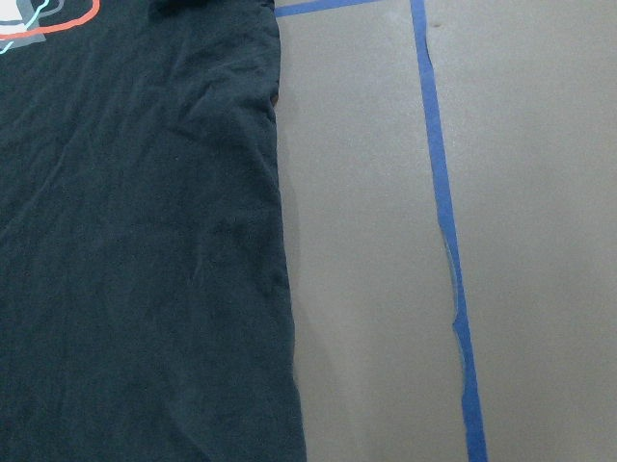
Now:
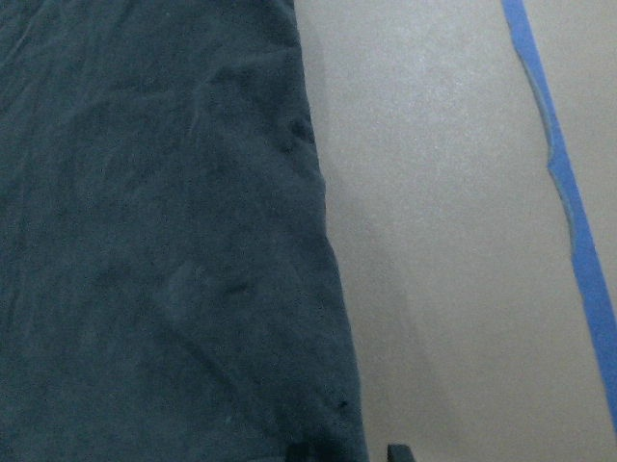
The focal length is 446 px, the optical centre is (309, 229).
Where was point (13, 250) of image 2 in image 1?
[59, 357]
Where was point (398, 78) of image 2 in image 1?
[353, 240]
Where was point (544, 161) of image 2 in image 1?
[451, 322]
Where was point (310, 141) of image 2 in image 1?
[286, 287]
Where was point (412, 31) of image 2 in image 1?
[366, 199]
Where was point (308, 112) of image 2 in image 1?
[285, 263]
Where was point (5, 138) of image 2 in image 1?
[47, 257]
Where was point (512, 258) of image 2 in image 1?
[422, 396]
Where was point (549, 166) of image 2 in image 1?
[454, 326]
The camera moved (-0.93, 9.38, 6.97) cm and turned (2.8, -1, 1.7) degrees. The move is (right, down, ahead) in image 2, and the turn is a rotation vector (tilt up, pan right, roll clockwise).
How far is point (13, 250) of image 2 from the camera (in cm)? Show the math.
Match in image 1: (59, 357)
Lens distortion: small
Corrected for the turn = (59, 357) rotated by (-2.8, 1, -1.7) degrees = (70, 387)
Disparity in y = 387 − 250 = 137 px
Pixels from centre = 387 − 229 = 158 px
Depth = (focal length × move down − pixels from centre × move ahead) ÷ disparity = (446 × 9.38 − 158 × 6.97) ÷ 137 = (4183.48 − 1101.26) ÷ 137 = 3082.22 ÷ 137 = 22.5 cm
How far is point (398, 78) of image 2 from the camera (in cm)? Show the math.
Match in image 1: (353, 240)
Lens distortion: small
Corrected for the turn = (353, 240) rotated by (-2.8, 1, -1.7) degrees = (362, 260)
Disparity in y = 260 − 78 = 182 px
Pixels from centre = 260 − 229 = 31 px
Depth = (focal length × move down − pixels from centre × move ahead) ÷ disparity = (446 × 9.38 − 31 × 6.97) ÷ 182 = (4183.48 − 216.07) ÷ 182 = 3967.41 ÷ 182 = 21.8 cm
